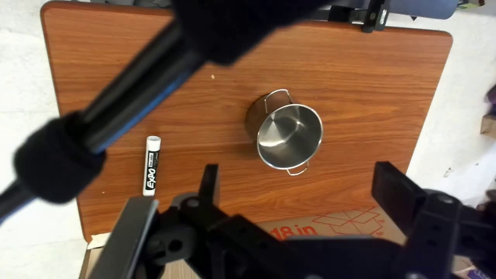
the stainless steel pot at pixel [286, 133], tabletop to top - 6.7 cm
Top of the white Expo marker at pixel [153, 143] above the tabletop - 1.9 cm
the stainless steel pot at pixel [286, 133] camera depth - 44.6 cm
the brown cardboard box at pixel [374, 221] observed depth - 54.2 cm
